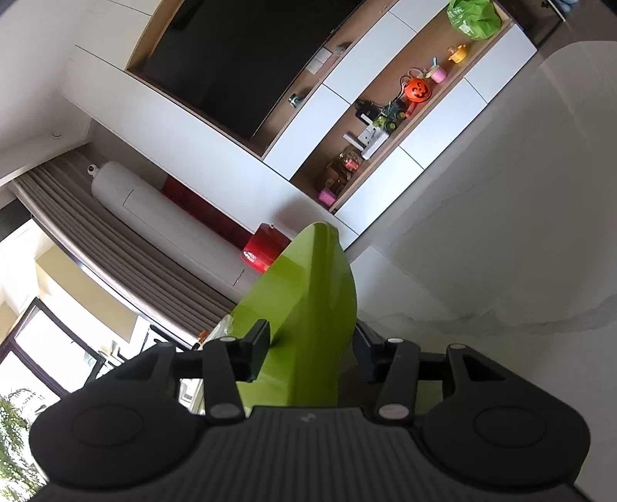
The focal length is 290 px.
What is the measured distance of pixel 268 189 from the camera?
166.8 centimetres

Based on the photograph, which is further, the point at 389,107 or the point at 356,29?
the point at 389,107

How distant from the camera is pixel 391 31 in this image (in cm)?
108.7

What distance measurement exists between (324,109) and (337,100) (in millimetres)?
86

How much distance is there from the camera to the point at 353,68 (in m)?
1.240

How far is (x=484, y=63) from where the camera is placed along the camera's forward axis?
1040mm

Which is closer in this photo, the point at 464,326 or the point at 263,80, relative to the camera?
the point at 464,326

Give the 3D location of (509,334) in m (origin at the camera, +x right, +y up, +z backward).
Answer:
(0.148, -0.054, -0.169)

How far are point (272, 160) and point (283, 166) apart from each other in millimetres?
76

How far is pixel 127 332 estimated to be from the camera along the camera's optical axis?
7.020ft

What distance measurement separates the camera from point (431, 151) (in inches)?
54.69

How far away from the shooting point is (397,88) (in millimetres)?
1478

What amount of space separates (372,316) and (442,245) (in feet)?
0.413

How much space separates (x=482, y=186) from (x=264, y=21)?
1.624 metres

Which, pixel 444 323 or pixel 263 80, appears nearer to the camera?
pixel 444 323

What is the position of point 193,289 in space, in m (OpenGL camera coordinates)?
(-0.784, -0.192, -1.844)

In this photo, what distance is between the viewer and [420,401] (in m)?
0.199
